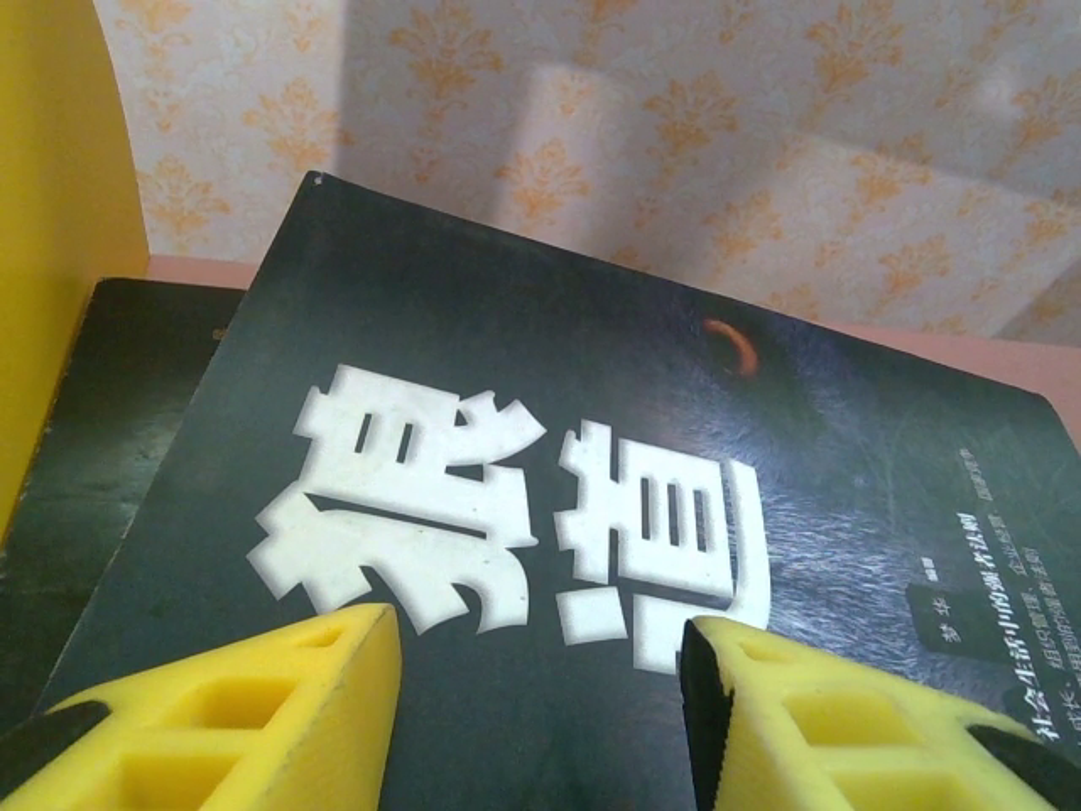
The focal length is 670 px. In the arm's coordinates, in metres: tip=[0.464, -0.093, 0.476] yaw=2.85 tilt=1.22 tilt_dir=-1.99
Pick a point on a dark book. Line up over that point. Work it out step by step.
Dark book: at (500, 435)
Going straight down, the gripper lands at: (490, 714)
Error right in the picture ≈ -0.003 m
Error up in the picture ≈ 0.054 m
Picture right, in the arm's axes = (cos(yaw), sin(yaw)) = (cos(2.85), sin(2.85)) = (-0.958, 0.287)
Picture up, in the arm's axes = (-sin(yaw), cos(yaw)) = (-0.287, -0.958)
Move = error right × picture right + error up × picture up = -0.003 × (-0.958, 0.287) + 0.054 × (-0.287, -0.958) = (-0.013, -0.053) m
New position = tip + move = (0.464, -0.093) + (-0.013, -0.053) = (0.451, -0.146) m
Length of the move = √((-0.013)² + (-0.053)²) = 0.055 m
Lined up before moving (within 0.02 m)? 0.055 ≥ 0.02, so no
